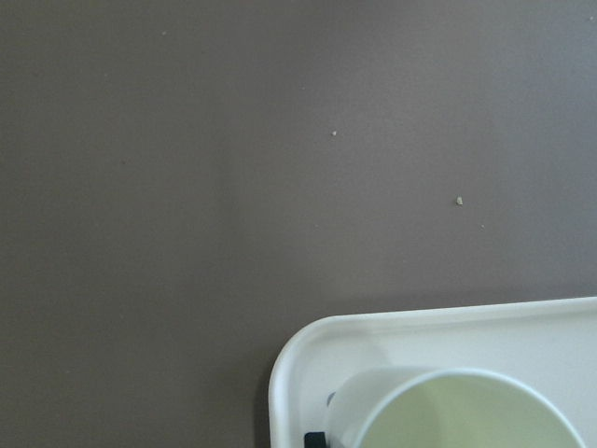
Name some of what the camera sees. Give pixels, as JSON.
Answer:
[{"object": "cup", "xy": [457, 414]}]

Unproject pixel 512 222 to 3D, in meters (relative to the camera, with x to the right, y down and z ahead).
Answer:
(0.122, -0.002, 0.249)

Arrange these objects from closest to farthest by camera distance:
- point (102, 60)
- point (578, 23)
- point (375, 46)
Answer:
point (102, 60) < point (375, 46) < point (578, 23)

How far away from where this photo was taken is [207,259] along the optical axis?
0.214 metres

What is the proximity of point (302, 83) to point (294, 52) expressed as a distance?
0.019 m

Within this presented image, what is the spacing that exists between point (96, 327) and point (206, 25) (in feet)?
0.549

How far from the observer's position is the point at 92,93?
220 millimetres

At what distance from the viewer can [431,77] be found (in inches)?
10.18

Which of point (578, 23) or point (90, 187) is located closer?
point (90, 187)

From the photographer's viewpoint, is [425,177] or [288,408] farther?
[425,177]

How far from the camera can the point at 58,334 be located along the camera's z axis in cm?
19.5

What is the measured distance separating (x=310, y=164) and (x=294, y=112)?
31 mm

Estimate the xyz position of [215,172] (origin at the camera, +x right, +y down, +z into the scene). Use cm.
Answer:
(-4.3, -2.8, 22.3)

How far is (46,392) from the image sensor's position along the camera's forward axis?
190mm

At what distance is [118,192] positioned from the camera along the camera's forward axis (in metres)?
0.213

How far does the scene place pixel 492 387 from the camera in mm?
207

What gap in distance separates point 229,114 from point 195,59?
3.6 cm

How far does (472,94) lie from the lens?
261mm
